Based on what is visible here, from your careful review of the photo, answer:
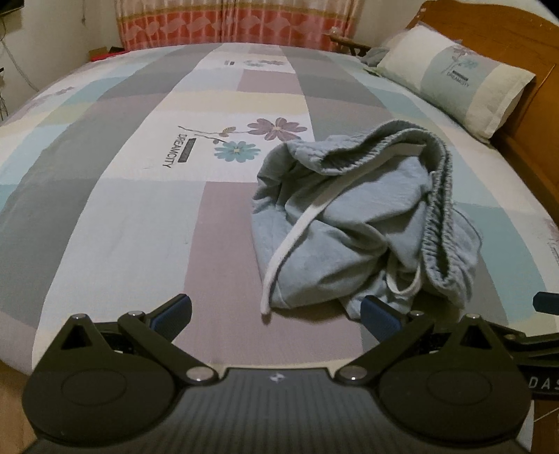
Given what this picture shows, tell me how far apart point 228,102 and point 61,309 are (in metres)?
0.507

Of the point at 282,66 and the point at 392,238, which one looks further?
the point at 282,66

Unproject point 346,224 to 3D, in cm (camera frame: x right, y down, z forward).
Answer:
(5.4, -0.9, 21.0)

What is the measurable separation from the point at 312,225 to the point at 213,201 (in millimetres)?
150

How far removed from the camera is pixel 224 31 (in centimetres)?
181.5

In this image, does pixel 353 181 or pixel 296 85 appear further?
pixel 296 85

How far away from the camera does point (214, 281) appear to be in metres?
0.248

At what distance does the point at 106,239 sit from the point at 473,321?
13.09 inches

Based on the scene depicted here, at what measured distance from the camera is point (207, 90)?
56.8cm

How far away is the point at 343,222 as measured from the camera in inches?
8.29

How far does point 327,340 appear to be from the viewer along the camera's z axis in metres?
0.222

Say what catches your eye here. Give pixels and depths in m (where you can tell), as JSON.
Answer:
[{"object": "flat white drawstring", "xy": [293, 237], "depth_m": 0.223}, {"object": "wooden headboard", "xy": [517, 42]}, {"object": "matching long pillow", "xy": [454, 76], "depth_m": 0.639}, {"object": "salmon-patterned curtain", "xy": [227, 24], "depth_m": 1.762}]

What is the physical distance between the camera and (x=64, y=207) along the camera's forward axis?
0.932 ft

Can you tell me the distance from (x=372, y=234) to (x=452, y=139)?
61.7 centimetres

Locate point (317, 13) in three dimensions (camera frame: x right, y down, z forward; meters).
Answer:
(0.348, -2.005, 1.733)

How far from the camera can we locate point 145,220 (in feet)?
0.939

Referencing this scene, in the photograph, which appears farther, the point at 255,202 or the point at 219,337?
the point at 255,202

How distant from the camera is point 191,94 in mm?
549
